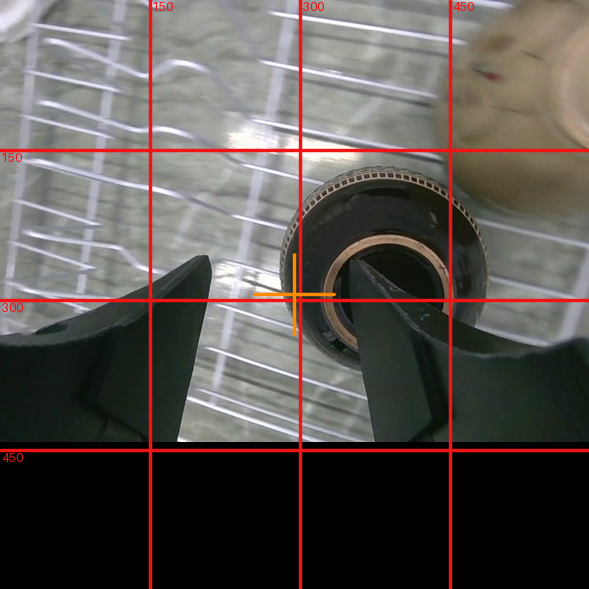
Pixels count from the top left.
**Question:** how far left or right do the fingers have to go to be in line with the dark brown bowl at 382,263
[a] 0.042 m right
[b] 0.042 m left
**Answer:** [a] 0.042 m right

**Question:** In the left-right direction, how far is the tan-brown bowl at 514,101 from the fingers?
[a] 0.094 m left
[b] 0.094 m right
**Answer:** [b] 0.094 m right

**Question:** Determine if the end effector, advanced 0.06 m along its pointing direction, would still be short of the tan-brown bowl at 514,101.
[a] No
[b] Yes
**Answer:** [a] No

